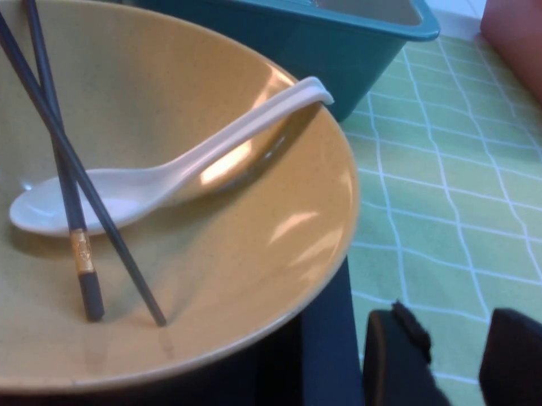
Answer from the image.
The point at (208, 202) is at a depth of 26.2 centimetres.
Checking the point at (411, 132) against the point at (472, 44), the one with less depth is the point at (411, 132).
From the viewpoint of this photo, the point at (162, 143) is 27.5 centimetres away.
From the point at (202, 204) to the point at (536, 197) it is 25.8 centimetres.
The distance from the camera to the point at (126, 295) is 22.9 centimetres.
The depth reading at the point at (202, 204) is 26.3 centimetres.
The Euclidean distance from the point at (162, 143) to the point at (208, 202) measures 4.3 centimetres.
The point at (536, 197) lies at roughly 38.2 centimetres from the camera.
